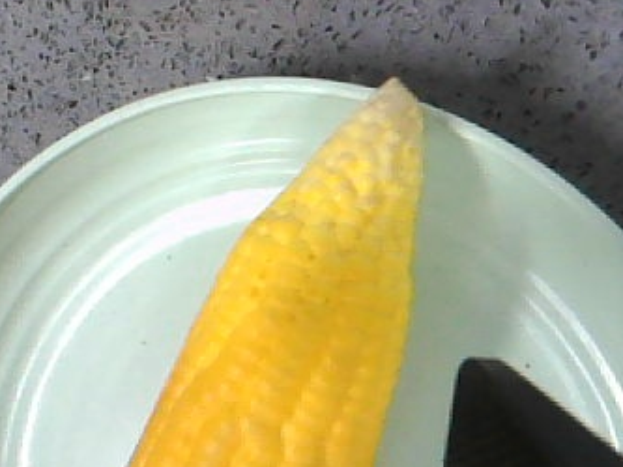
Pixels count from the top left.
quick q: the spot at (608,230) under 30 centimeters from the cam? Yes
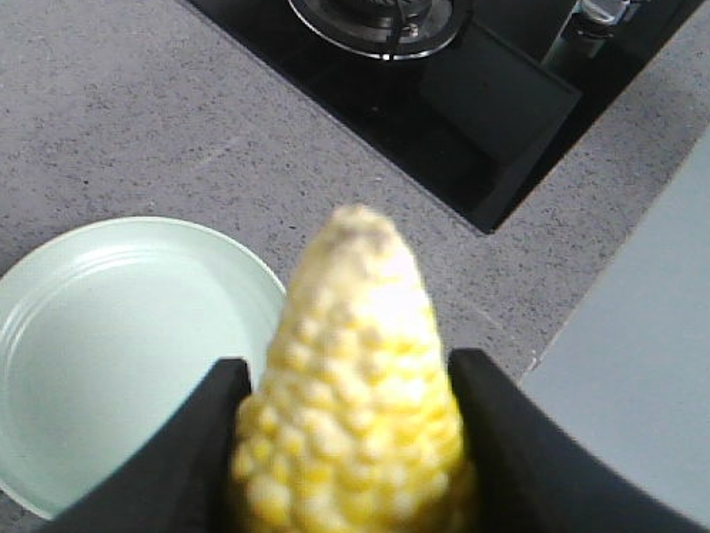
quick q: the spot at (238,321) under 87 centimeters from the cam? Yes
